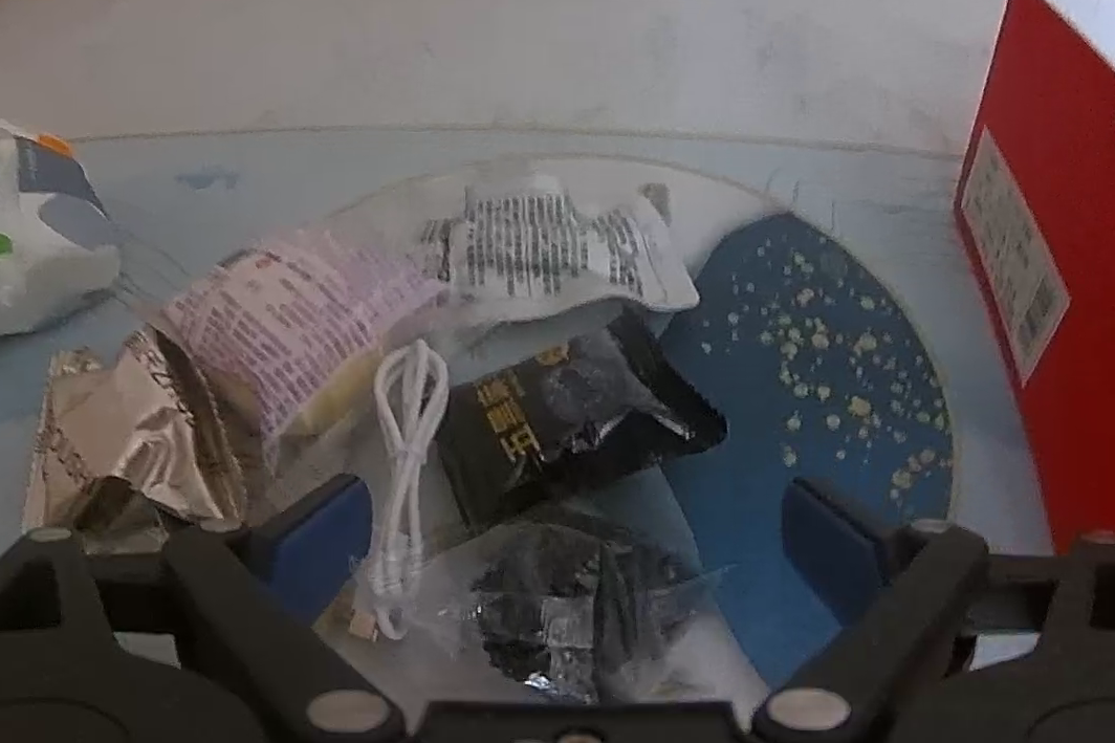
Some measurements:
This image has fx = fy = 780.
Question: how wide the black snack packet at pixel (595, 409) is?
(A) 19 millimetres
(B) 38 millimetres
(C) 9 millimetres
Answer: (B)

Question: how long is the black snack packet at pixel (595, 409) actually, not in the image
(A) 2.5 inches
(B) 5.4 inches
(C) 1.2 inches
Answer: (A)

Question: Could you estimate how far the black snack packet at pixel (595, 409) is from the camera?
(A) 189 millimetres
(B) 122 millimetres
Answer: (A)

